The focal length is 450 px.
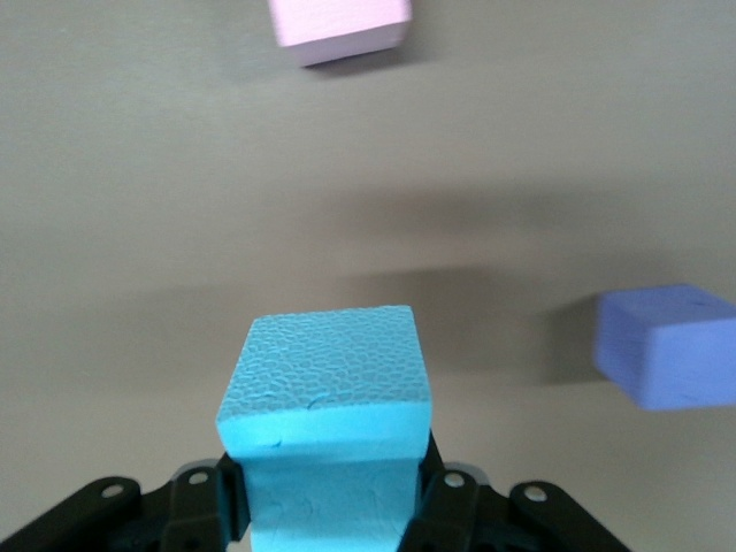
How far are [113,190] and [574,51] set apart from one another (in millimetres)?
302

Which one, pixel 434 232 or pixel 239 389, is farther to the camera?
pixel 434 232

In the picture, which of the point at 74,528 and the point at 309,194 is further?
the point at 309,194

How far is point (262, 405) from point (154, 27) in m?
0.251

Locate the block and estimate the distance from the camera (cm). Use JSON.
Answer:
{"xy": [329, 421], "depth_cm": 11.6}

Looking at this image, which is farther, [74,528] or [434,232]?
[434,232]

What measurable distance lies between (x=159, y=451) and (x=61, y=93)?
0.267 meters

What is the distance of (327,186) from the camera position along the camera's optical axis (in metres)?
0.290

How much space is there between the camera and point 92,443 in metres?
0.352

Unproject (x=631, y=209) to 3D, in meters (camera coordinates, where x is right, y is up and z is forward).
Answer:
(0.175, 0.046, 0.296)

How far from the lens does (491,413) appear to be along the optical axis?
345mm

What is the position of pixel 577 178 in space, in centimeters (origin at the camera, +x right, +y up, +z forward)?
(13.5, 6.5, 28.9)

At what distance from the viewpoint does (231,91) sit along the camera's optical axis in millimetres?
271

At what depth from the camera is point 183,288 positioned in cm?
31.1

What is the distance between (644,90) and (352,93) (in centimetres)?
18.0

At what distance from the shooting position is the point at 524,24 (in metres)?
0.260

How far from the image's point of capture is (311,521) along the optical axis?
0.128m

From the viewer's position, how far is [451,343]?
32.5cm
